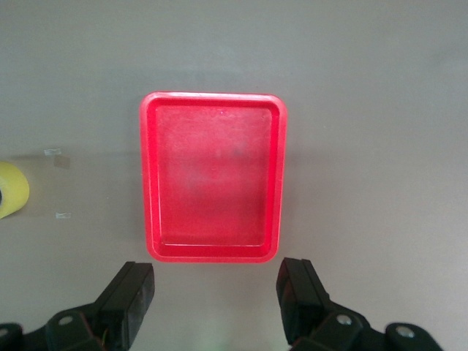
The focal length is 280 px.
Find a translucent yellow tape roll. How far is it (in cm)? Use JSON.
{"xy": [13, 182], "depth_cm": 52.3}
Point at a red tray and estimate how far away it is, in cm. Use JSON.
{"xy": [213, 146], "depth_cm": 55.0}
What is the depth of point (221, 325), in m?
0.649
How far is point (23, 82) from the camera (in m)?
0.512
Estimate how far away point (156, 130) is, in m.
0.537
